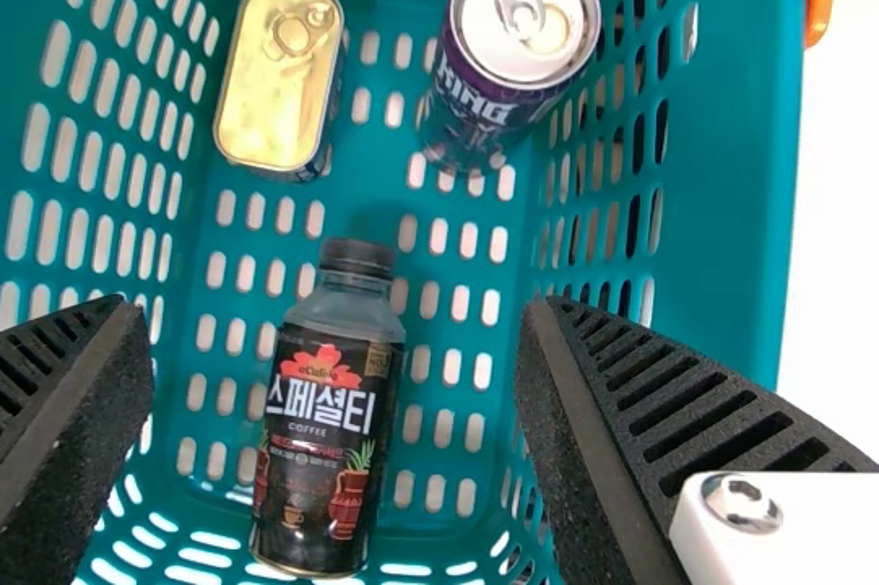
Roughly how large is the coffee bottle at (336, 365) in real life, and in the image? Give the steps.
Real size ≈ 16.2 cm
Opposite edges: (300, 576), (358, 241)
Apparent size = √((358 - 300)² + (576 - 241)²) = 340 px
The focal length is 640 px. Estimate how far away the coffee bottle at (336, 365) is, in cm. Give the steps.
Distance from the camera = focal length × real size / apparent size = 640 × 16.2 / 340 = 30.5 cm
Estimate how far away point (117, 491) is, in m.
0.320
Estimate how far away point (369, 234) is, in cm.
37.7
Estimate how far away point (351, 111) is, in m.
0.383
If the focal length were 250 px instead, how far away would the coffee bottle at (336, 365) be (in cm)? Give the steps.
Distance from the camera = focal length × real size / apparent size = 250 × 16.2 / 340 = 11.9 cm
